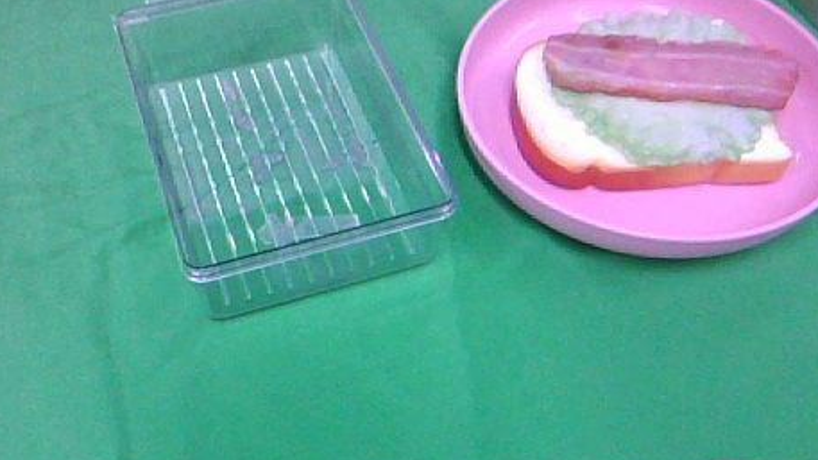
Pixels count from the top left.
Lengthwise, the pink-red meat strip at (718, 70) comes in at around 0.135 meters.
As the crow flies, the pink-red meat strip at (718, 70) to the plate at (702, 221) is 0.089 meters.
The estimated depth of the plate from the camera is 0.462 meters.
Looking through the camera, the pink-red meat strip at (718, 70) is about 0.486 meters away.
